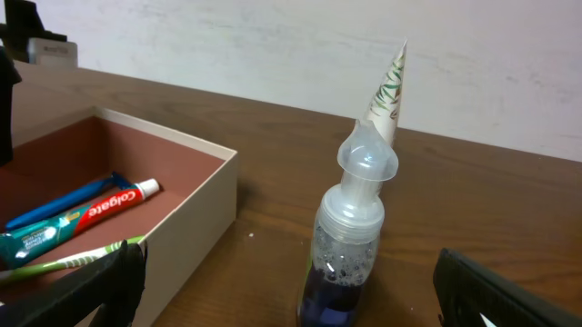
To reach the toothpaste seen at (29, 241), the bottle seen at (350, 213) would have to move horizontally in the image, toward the left.
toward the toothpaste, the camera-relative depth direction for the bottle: farther
